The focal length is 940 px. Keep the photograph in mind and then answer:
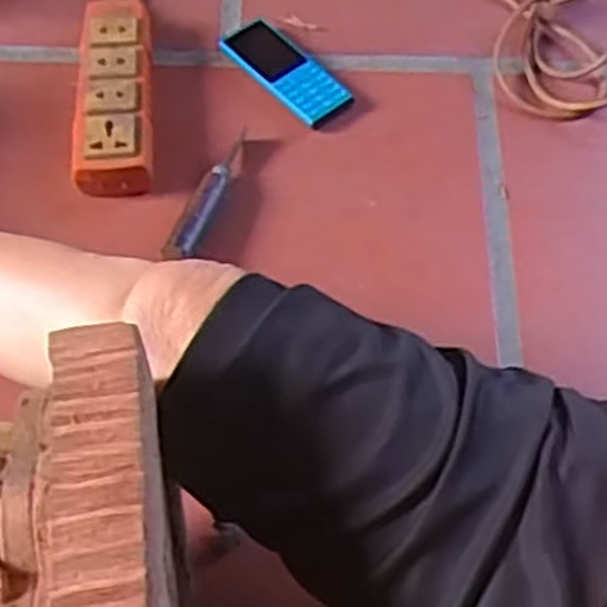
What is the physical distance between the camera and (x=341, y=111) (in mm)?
825

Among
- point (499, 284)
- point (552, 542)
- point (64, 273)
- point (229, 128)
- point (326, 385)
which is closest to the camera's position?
point (552, 542)

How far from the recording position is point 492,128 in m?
0.82

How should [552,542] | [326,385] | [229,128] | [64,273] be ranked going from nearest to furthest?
[552,542]
[326,385]
[64,273]
[229,128]

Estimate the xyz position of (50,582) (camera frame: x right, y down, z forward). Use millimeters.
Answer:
(-107, 118, 397)

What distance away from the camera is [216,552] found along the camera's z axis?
2.006ft

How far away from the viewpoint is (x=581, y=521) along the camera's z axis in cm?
43.9

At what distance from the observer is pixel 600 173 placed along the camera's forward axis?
80.5 cm

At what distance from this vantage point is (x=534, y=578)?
437 mm

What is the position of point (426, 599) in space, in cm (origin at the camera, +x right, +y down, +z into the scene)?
(6.0, 14.5, 45.5)

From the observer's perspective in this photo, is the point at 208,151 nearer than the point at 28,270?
No

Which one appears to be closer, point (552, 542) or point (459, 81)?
point (552, 542)

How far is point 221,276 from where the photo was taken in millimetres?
539

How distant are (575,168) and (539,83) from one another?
0.09 m

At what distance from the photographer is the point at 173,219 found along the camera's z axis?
751 millimetres

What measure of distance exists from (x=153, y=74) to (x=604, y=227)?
0.41 m

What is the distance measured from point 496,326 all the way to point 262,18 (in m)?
0.37

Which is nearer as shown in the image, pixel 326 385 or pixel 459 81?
pixel 326 385

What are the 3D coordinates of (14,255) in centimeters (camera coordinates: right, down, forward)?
(-19.0, -3.1, 62.5)

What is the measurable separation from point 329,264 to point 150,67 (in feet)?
0.82

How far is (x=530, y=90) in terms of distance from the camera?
0.85 m

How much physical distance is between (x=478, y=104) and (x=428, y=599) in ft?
1.67

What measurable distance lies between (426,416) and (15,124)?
0.51 meters
